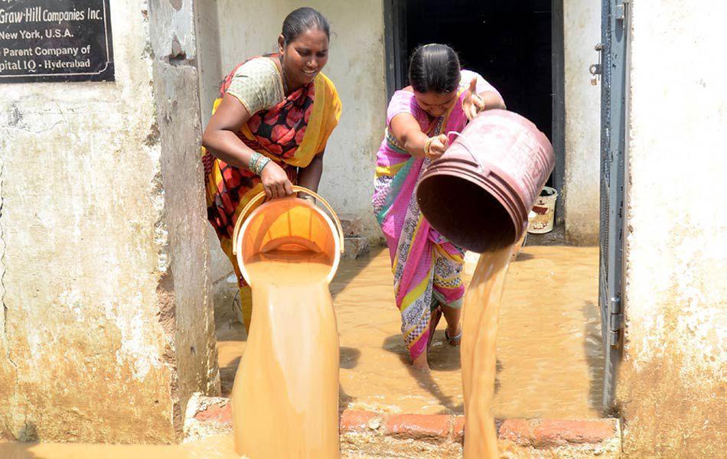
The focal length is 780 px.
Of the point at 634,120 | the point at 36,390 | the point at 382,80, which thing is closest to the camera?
the point at 634,120

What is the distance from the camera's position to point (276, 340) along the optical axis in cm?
263

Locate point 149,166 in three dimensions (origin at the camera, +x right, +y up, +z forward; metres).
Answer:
(-0.76, 0.22, 2.76)

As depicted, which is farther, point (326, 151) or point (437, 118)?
point (326, 151)

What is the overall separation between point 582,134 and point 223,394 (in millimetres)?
3926

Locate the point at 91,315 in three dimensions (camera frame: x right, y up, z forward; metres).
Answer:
(-1.01, -0.32, 2.90)

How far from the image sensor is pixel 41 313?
9.63 feet

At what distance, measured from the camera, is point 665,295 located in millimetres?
2572

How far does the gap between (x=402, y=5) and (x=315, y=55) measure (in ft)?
12.7

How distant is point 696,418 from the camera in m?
2.63

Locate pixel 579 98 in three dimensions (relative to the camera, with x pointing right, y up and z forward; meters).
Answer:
(1.71, 1.04, 6.17)

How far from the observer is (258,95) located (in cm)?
313

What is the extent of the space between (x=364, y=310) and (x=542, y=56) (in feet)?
19.2

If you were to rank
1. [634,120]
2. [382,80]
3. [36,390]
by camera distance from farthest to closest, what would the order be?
[382,80]
[36,390]
[634,120]

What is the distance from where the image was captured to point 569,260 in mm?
5871

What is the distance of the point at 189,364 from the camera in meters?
3.00

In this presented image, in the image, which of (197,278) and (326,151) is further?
(326,151)

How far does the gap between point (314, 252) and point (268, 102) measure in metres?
0.64

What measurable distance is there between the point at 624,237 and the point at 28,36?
7.20 ft

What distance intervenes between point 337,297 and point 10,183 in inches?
103

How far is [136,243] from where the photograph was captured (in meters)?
2.83

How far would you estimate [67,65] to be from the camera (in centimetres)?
277

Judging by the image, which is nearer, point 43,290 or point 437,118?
point 43,290
